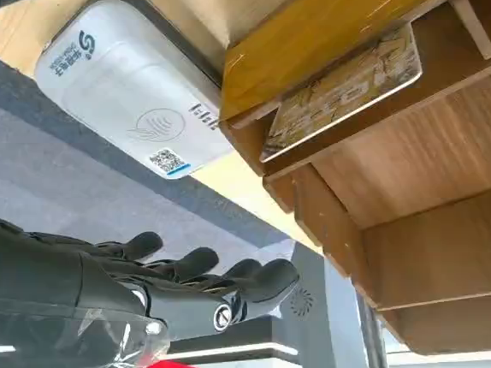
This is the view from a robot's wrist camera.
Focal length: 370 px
Question: What would the white rounded box measure tip to tip in centimeters?
Answer: around 12.0 centimetres

Question: For this image, determine the depth of the card. [centimeters]
Answer: around 11.6 centimetres

Question: please estimate depth for the white rounded box
[centimeters]
Answer: around 21.1 centimetres

